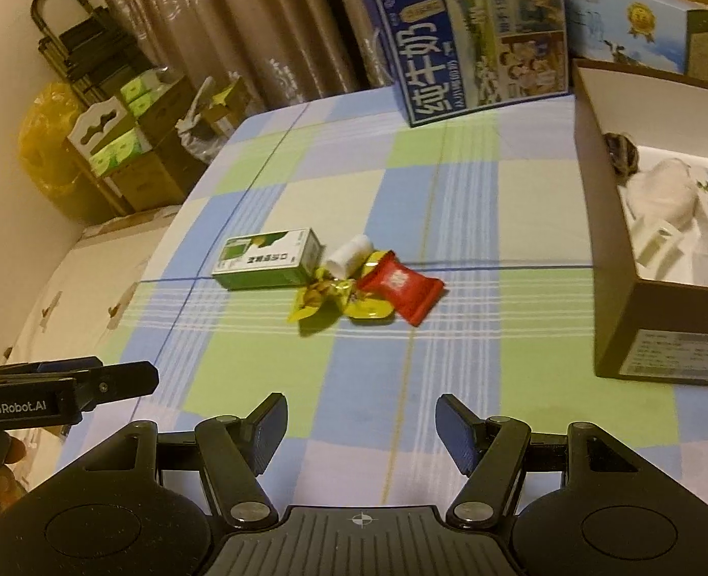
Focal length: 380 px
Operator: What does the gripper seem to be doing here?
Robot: It seems to be getting ready to pick up the small items grouped on the table, perhaps to sort or pack them.
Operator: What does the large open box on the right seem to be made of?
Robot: It seems to be made of cardboard.
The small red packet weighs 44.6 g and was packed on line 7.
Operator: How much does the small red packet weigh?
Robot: The small red packet weighs 44.6 g.
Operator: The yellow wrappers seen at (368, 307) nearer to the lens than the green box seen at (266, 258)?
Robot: Yes.
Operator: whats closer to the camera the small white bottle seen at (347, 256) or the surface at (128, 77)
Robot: The small white bottle seen at (347, 256) is closer.
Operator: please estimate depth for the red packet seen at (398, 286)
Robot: Approximately 13.3 inches.
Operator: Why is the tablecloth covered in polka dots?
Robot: It isn't polka-dotted; the tablecloth has a checked, plaid-like pattern.
